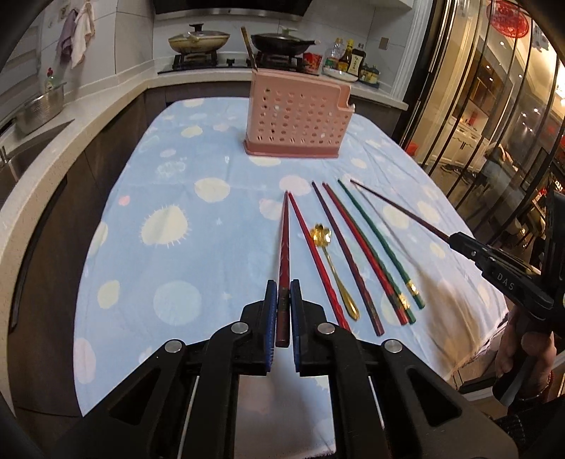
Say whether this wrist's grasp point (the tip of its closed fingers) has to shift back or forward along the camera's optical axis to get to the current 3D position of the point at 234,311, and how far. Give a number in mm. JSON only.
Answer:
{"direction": "forward", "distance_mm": 55}

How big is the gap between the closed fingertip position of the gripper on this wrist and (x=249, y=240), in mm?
118

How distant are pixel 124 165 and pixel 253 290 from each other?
0.640m

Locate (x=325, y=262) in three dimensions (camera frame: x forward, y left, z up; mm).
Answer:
(239, -48, -37)

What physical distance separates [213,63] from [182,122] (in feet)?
2.180

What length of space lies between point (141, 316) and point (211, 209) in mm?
151

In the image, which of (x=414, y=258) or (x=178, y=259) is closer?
(x=178, y=259)

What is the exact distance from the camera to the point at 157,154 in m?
0.320

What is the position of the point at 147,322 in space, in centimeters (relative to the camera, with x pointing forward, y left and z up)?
(15.7, 12.4, -8.6)

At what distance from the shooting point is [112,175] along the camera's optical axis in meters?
0.458

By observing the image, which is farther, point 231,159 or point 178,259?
point 231,159

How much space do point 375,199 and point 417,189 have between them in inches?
6.08

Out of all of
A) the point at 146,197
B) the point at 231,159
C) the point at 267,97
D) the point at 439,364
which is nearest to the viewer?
the point at 439,364

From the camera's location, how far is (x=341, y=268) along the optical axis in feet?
0.775

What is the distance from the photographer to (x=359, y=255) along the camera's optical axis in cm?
25.3

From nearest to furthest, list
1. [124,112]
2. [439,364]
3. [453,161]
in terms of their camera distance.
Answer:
[439,364], [124,112], [453,161]

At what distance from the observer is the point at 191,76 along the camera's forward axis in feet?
2.100

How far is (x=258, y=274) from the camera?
0.215m

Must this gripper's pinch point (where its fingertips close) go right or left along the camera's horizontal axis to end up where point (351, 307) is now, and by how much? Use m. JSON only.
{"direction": "right", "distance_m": 0.070}

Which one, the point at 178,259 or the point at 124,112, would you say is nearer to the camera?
the point at 178,259

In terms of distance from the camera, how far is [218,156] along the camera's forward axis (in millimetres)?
337

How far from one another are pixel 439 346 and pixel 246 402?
22.0 cm

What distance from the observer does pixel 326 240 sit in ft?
0.827

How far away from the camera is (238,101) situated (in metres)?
0.520

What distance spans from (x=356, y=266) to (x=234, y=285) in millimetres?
135

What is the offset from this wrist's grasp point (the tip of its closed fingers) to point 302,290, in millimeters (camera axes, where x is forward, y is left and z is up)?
(81, -20, -26)

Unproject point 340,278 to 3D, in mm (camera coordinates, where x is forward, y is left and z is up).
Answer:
(228, -63, -53)
